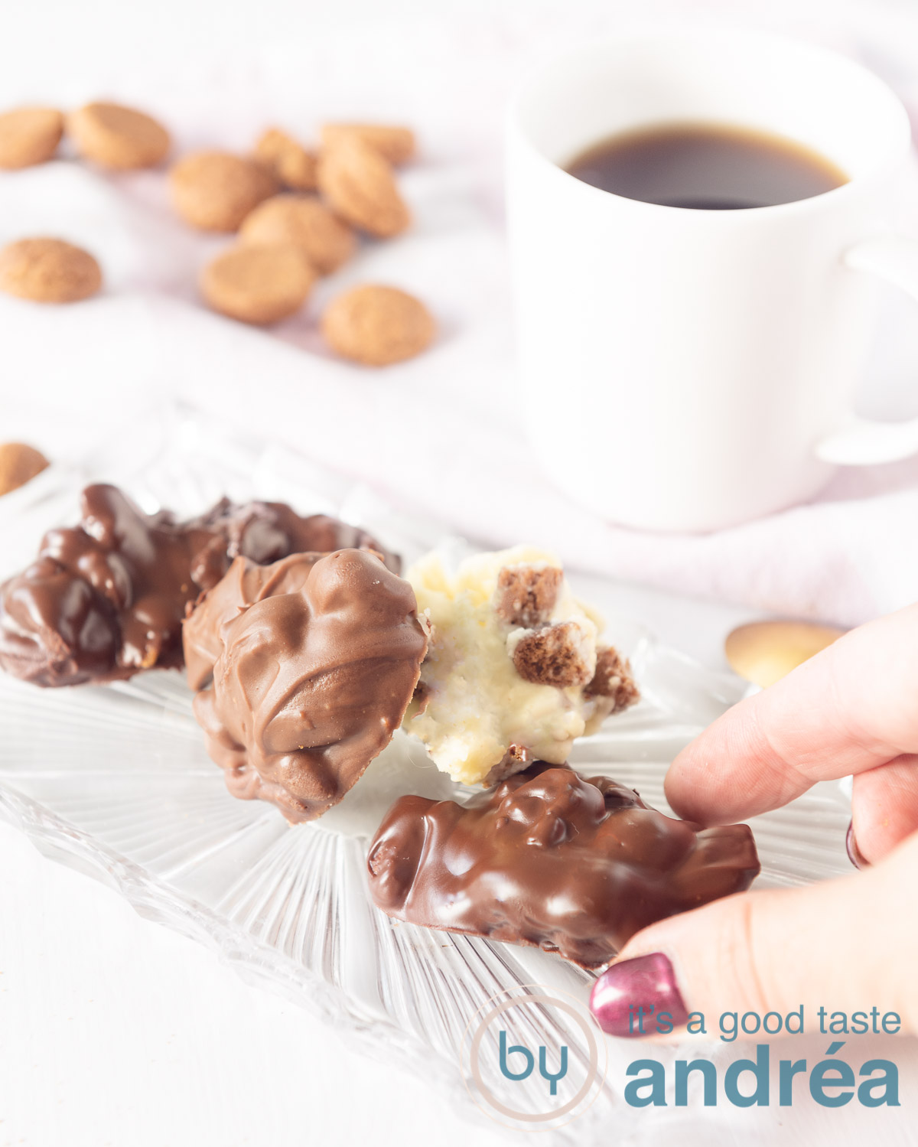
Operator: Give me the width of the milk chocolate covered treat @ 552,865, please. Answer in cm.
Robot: roughly 2.9 centimetres
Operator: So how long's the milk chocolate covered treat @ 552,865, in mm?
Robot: Approximately 61 millimetres.
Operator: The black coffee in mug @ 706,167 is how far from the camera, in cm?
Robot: It's about 35.9 centimetres away.
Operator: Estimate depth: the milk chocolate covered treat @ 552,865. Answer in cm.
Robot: Approximately 26.7 centimetres.
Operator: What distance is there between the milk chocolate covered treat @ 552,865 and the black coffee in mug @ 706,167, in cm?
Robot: Best guess: 16.3 centimetres.
